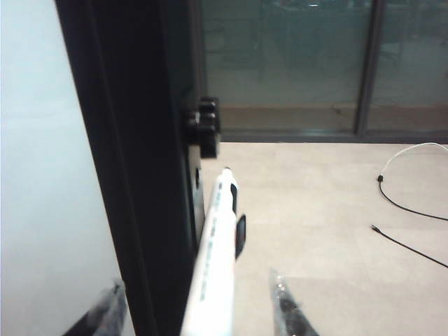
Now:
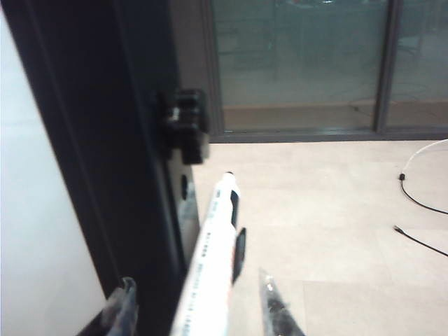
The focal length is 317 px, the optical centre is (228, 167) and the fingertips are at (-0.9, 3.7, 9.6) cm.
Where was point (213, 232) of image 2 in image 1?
[218, 217]
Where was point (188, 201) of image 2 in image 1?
[197, 191]
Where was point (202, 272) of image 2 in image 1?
[212, 248]
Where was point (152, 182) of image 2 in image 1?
[177, 171]
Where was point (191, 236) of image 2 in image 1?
[199, 221]
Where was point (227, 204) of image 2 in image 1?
[228, 195]
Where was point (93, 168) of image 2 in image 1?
[129, 158]
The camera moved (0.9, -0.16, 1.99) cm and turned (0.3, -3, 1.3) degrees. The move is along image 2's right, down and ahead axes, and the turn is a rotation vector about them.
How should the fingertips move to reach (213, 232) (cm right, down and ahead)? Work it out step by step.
Same point in image 1: (218, 217)
Lens distortion: small
Without the rotation = (218, 217) rotated by (-0.3, 3, -1.3) degrees = (236, 219)
Disparity in x = 236 - 213 = 23 px
Pixels from centre = 236 - 228 = 8 px
Depth = (focal length * move right - pixels from centre * move ahead) / disparity = (317 * 0.9 - 8 * 1.99) / 23 = (285.3 - 15.92) / 23 = 269.38 / 23 = 11.7 cm
Right of the camera = (x - centre x) * depth / focal length = (213 - 228) * 11.7 / 317 = -0.6 cm
Down from the camera = (y - centre y) * depth / focal length = (232 - 167) * 11.7 / 317 = 2.4 cm
Offset = (right, down, depth) - fingertips = (-0.6, 2.4, 11.7) - (-0.9, 3.7, 9.6) = (0.3, -1.3, 2.1) cm
Would closing now pinch that exact spot? no
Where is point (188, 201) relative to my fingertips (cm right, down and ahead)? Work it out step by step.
Same point in image 1: (197, 191)
Lens distortion: small
Without the rotation = (197, 191) rotated by (-0.3, 3, -1.3) degrees = (214, 193)
Disparity in x = 214 - 188 = 26 px
Pixels from centre = 214 - 228 = -14 px
Depth = (focal length * move right - pixels from centre * move ahead) / disparity = (317 * 0.9 - (-14) * 1.99) / 26 = (285.3 - (-27.86)) / 26 = 313.16 / 26 = 12.0 cm
Right of the camera = (x - centre x) * depth / focal length = (188 - 228) * 12.0 / 317 = -1.5 cm
Down from the camera = (y - centre y) * depth / focal length = (201 - 167) * 12.0 / 317 = 1.3 cm
Offset = (right, down, depth) - fingertips = (-1.5, 1.3, 12.0) - (-0.9, 3.7, 9.6) = (-0.6, -2.4, 2.4) cm
Would closing now pinch that exact spot? no
